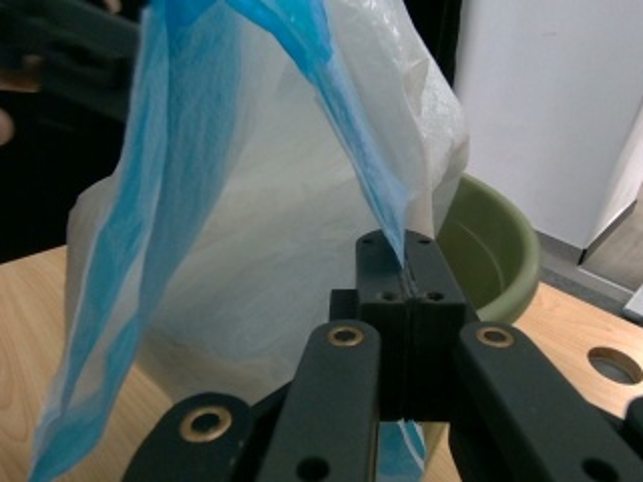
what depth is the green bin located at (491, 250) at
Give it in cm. 24.7 centimeters
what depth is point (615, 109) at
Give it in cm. 145.7 centimeters
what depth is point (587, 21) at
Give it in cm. 142.4 centimeters
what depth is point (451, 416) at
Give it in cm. 7.6 centimeters
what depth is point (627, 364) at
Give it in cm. 40.9 centimeters
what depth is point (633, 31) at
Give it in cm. 134.9 centimeters
